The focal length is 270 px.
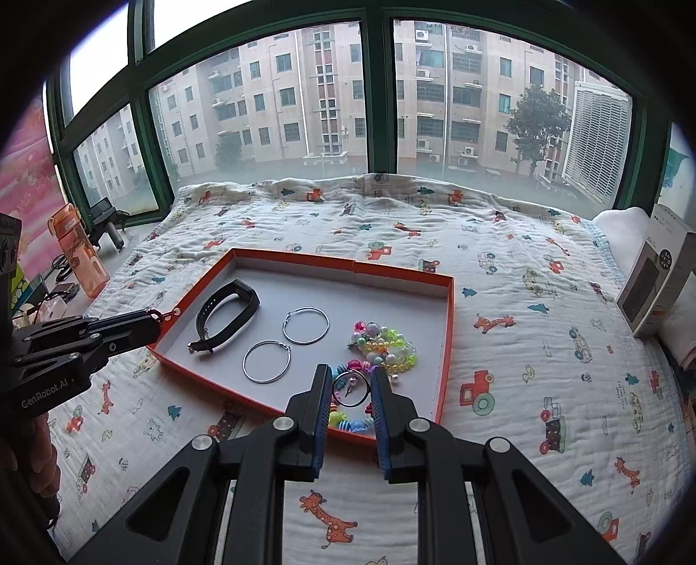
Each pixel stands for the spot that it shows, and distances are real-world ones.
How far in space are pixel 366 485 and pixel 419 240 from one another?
13.08 inches

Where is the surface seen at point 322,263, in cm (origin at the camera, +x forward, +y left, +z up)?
(32.7, 3.3, 4.7)

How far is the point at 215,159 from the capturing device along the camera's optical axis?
0.532m

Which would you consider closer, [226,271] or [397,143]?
[226,271]

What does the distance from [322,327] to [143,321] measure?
178 millimetres

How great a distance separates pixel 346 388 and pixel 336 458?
0.063 m

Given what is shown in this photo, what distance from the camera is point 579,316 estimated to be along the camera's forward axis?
25.4 centimetres

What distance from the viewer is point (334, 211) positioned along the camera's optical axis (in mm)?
465

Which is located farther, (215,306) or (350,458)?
(215,306)

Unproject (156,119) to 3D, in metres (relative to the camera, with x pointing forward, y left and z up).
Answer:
(0.445, 0.516, 0.486)

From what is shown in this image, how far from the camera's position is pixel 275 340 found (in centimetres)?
26.9

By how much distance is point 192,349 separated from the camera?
257 millimetres

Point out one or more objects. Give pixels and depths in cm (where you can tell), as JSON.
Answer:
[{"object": "big window", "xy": [374, 100]}, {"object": "orange see-through bottle", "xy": [78, 250]}, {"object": "white blanket", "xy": [522, 304], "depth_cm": 28.0}]

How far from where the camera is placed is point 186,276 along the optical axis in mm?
371

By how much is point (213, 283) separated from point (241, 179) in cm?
36.6

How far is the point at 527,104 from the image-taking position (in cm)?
32.2

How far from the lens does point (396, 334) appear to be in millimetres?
258

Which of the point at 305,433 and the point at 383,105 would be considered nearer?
the point at 305,433
